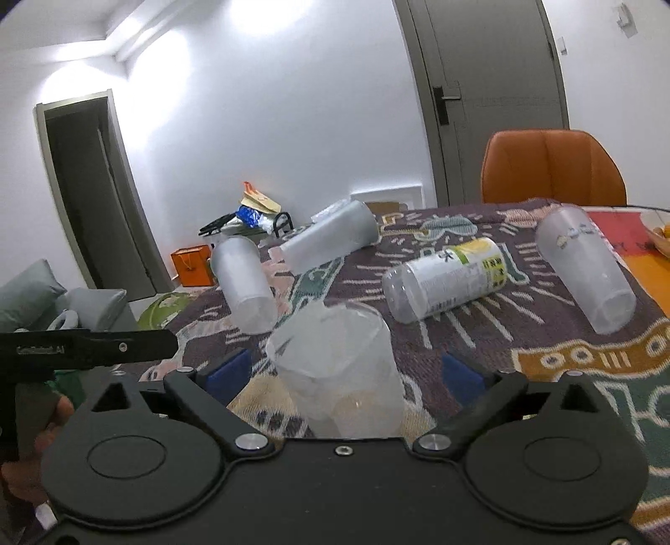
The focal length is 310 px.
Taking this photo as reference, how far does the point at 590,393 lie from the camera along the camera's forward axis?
6.3 cm

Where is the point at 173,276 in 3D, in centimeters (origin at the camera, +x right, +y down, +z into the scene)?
(-164.8, -1.5, 271.5)

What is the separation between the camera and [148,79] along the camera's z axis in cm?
184.0

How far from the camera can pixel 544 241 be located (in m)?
0.324

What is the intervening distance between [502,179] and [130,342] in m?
0.891

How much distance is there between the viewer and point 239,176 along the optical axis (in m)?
2.109

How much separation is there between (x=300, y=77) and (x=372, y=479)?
2.081 metres

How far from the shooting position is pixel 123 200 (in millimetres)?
2262

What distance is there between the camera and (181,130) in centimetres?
201.9

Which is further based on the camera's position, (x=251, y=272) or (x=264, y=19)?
(x=264, y=19)

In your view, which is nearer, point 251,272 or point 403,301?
point 403,301

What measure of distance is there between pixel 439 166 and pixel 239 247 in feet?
5.138

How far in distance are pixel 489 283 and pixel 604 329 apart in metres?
0.138

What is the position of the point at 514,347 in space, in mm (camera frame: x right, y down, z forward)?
(158, 64, 254)

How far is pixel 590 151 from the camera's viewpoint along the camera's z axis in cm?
65.1

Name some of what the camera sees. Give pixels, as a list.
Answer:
- cup (337, 369)

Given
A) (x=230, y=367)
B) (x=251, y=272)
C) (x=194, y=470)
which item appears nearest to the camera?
(x=194, y=470)

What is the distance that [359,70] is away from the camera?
1556 millimetres
